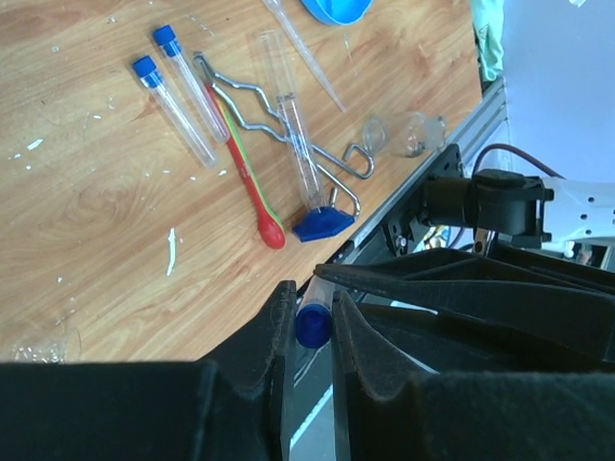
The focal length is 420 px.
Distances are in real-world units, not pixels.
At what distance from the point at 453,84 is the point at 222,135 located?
1.316 feet

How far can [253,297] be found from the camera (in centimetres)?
36.4

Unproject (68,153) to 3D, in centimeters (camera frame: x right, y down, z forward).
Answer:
(-13.9, -4.5, 24.7)

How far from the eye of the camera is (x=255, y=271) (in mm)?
362

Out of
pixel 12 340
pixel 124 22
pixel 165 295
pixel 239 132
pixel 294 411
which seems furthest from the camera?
pixel 294 411

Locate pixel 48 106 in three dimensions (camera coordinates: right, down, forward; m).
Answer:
(-0.145, -0.069, 0.237)

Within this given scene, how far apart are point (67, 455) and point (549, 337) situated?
16.3 cm

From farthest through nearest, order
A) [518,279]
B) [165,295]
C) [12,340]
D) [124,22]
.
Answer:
[165,295] → [124,22] → [12,340] → [518,279]

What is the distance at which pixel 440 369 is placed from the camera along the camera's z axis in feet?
0.57

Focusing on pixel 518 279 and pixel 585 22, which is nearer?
pixel 518 279

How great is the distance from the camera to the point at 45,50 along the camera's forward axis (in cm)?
23.3

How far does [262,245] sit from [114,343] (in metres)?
0.14

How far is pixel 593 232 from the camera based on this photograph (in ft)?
1.37

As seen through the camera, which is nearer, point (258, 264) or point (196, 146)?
point (196, 146)

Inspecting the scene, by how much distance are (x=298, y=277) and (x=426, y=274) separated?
0.22 meters

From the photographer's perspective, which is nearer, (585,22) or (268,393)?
(268,393)

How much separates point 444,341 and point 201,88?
0.23 m

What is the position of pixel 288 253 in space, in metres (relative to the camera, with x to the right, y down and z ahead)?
(-0.018, 0.021, 0.389)

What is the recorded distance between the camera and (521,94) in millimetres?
713

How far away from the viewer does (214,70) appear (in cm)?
30.4

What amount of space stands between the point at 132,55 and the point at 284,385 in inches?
9.94

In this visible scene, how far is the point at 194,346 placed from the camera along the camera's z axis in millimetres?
326

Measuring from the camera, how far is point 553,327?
0.15 metres
